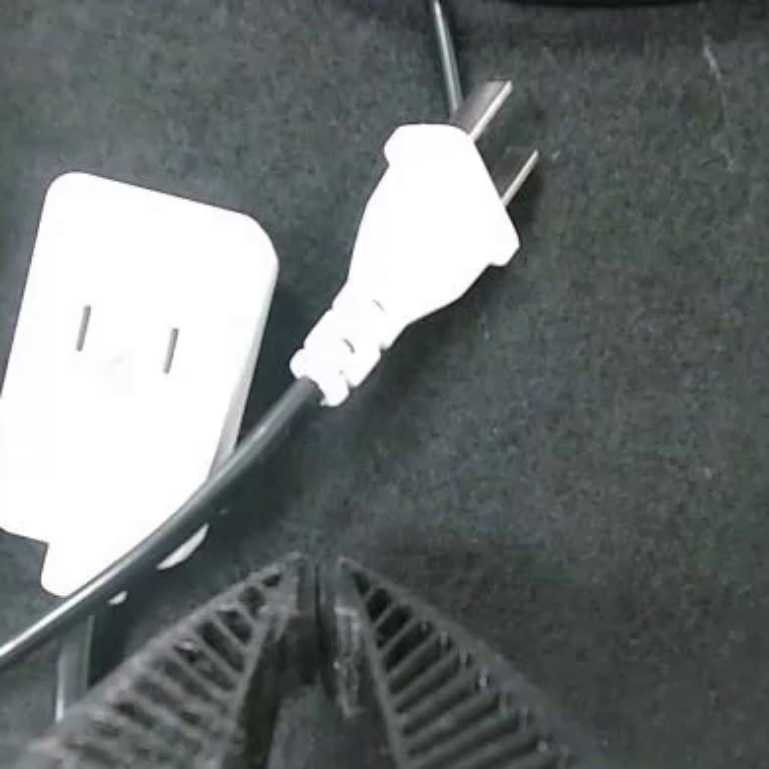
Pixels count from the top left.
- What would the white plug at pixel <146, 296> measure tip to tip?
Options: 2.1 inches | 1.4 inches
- 2.1 inches
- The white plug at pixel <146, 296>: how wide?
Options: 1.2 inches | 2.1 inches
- 1.2 inches
